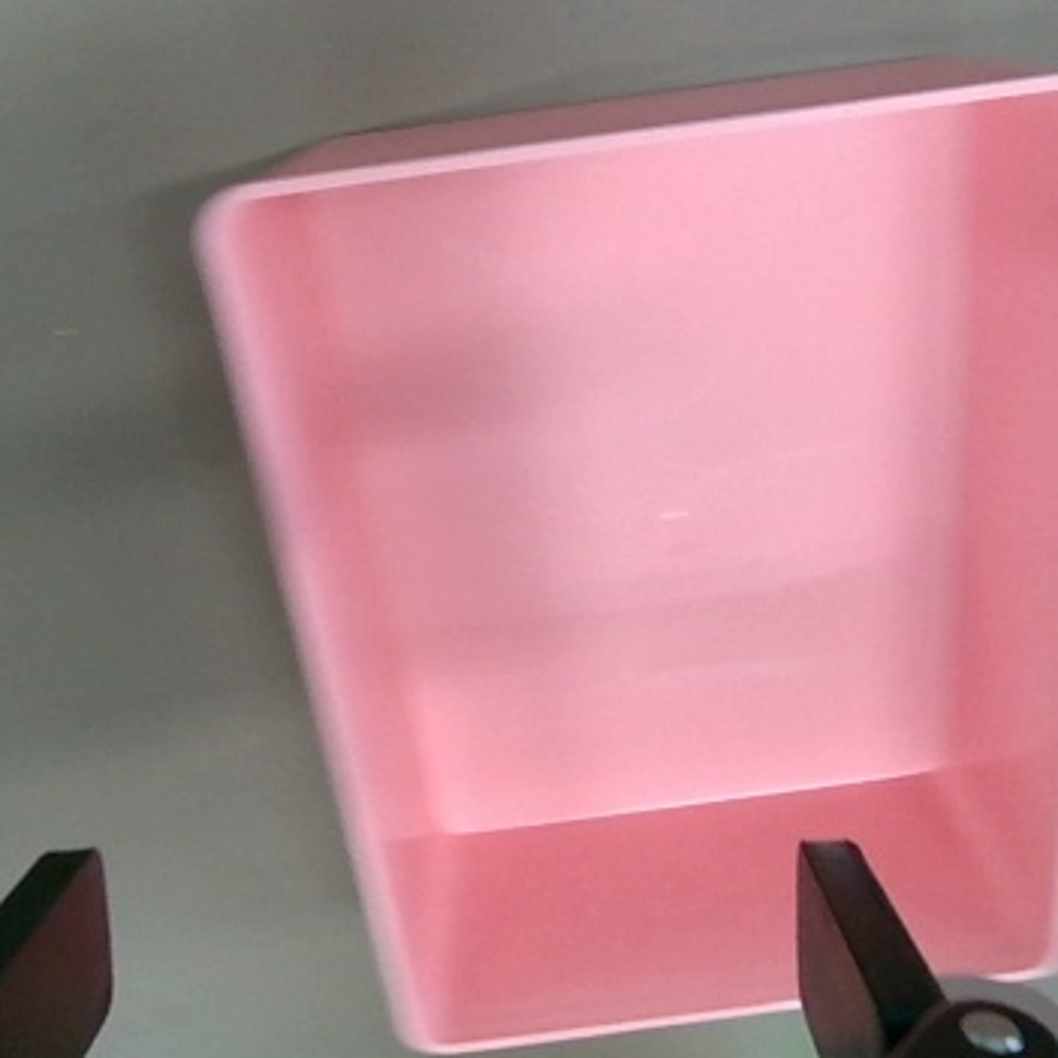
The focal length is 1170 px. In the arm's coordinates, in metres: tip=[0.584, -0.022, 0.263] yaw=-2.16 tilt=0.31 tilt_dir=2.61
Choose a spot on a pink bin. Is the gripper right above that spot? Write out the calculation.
Pink bin: pixel (688, 426)
Going straight down, the gripper lands at: (477, 296)
Offset right in the image ≈ 0.077 m
Offset up in the image ≈ -0.052 m
Image right, in the arm's axes = (cos(yaw), sin(yaw)) = (cos(-2.16), sin(-2.16)) = (-0.556, -0.831)
Image up, in the arm's axes = (-sin(yaw), cos(yaw)) = (0.831, -0.556)
Move = offset right * image right + offset up * image up = 0.077 * (-0.556, -0.831) + (-0.052) * (0.831, -0.556) = (-0.086, -0.035) m
Goal = tip + move = (0.584, -0.022) + (-0.086, -0.035) = (0.498, -0.057) m
Length of the move = sqrt((-0.086)^2 + (-0.035)^2) = 0.093 m
Lined up (within 0.02 m)? 0.093 >= 0.02, so no
